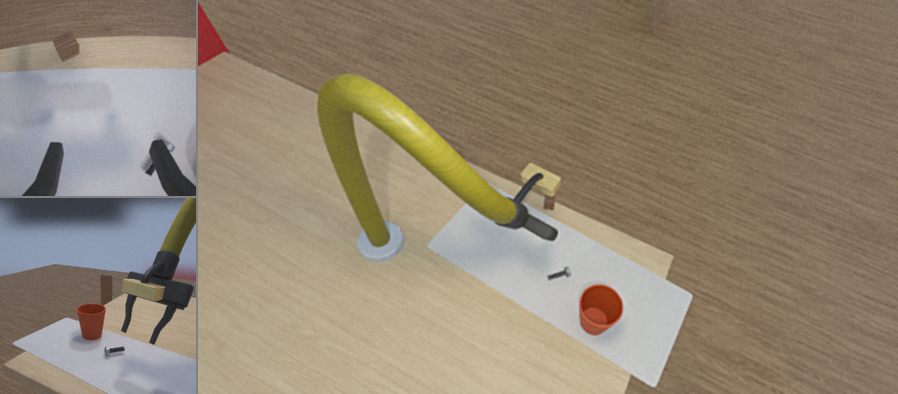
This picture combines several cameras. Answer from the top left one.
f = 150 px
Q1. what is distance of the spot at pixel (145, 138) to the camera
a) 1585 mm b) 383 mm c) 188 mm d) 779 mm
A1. c

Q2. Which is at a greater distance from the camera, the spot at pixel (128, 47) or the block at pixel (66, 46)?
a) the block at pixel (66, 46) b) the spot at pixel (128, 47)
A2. b

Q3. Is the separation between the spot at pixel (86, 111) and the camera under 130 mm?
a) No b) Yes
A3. a

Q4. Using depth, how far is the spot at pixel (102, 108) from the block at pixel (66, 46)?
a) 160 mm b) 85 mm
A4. b

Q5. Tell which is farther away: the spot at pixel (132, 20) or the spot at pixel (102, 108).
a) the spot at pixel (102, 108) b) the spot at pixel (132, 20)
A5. b

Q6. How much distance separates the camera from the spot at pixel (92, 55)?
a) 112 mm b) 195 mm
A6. b

